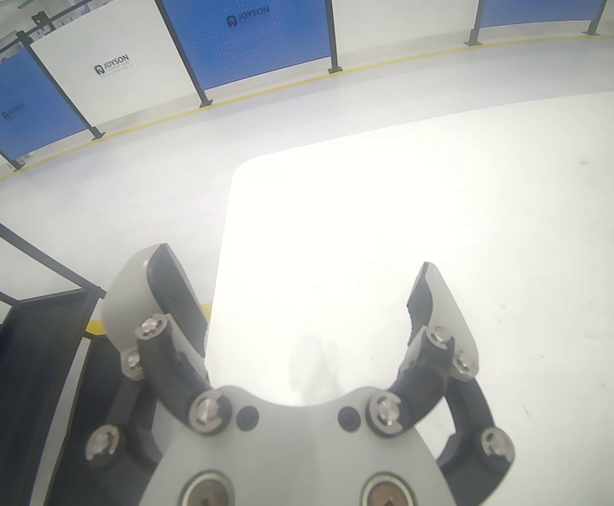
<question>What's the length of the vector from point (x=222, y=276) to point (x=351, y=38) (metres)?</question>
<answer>About 3.099 m</answer>
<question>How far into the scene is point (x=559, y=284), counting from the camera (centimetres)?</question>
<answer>About 22.7 cm</answer>
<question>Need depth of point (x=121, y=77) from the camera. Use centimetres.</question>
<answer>About 237.1 cm</answer>
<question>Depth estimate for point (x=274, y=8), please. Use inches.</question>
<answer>About 82.2 in</answer>
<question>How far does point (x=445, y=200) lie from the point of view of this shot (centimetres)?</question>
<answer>About 32.1 cm</answer>
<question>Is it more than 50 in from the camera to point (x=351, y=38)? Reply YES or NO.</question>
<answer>YES</answer>
